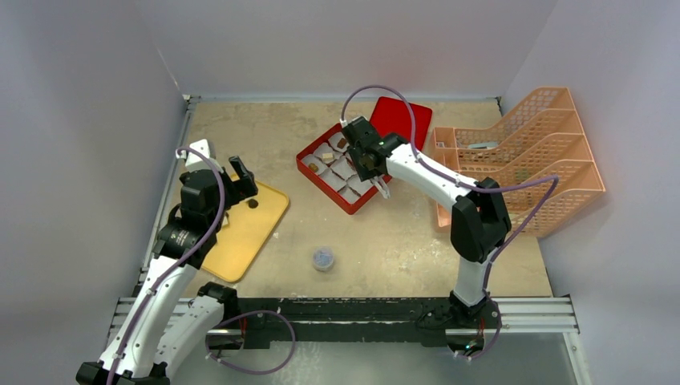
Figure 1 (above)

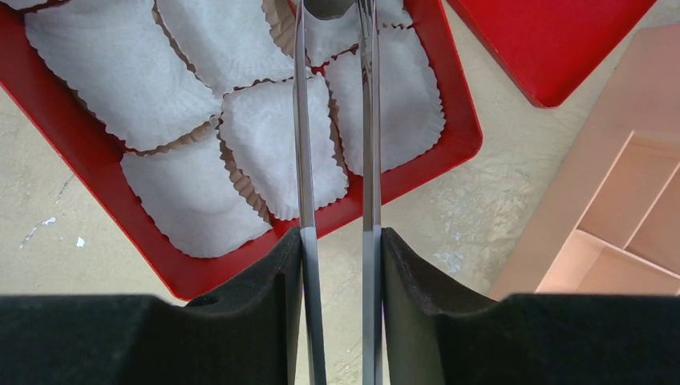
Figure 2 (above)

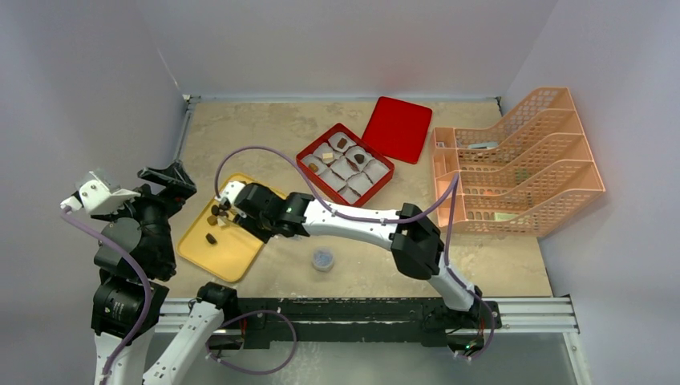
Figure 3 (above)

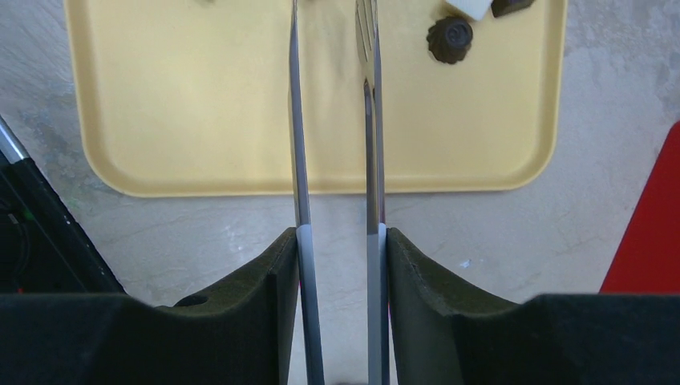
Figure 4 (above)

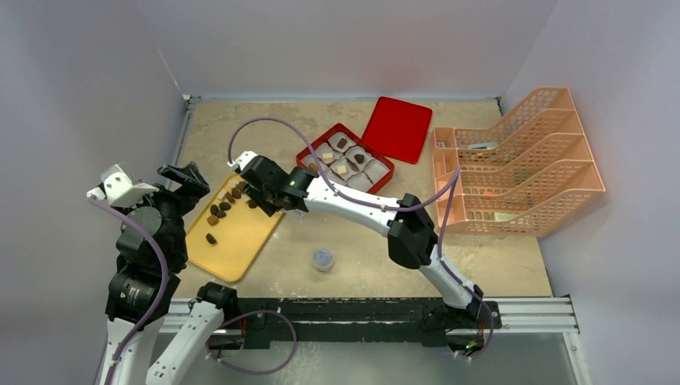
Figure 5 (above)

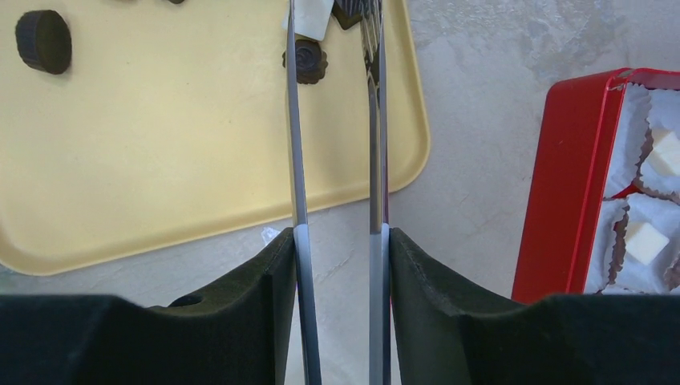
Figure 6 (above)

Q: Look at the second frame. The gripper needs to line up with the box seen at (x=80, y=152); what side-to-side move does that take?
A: 13cm left
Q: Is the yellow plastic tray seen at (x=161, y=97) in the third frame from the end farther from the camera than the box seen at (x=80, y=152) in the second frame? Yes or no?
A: yes
